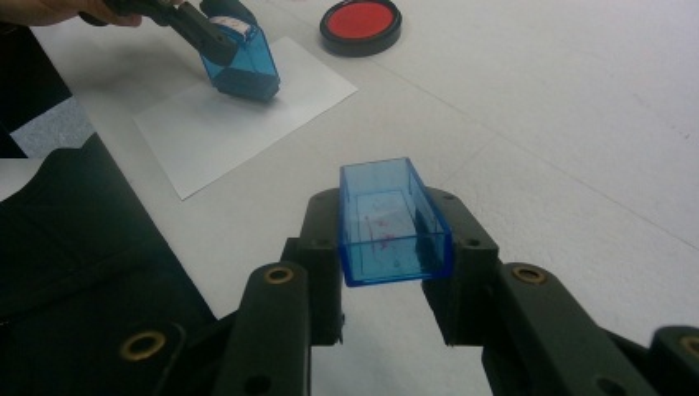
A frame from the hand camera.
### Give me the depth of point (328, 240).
3.2 in

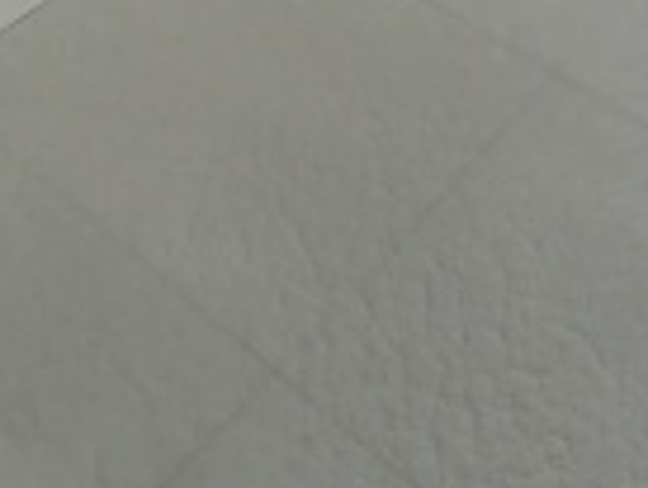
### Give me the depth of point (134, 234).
8.0 in

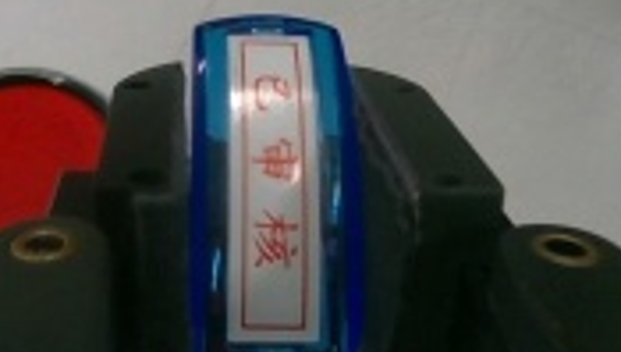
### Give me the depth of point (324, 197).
3.9 in

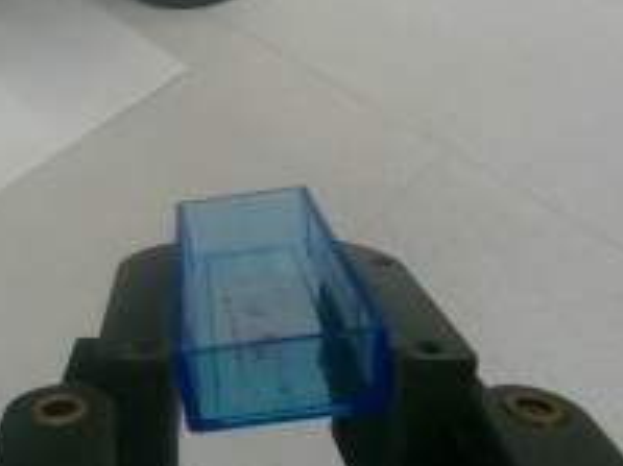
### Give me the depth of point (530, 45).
11.2 in

